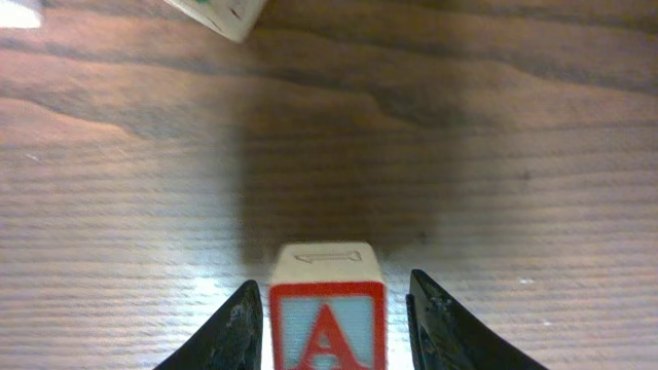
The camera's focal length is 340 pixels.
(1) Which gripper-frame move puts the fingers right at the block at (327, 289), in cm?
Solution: right 0.1 cm, up 1.4 cm, back 0.8 cm
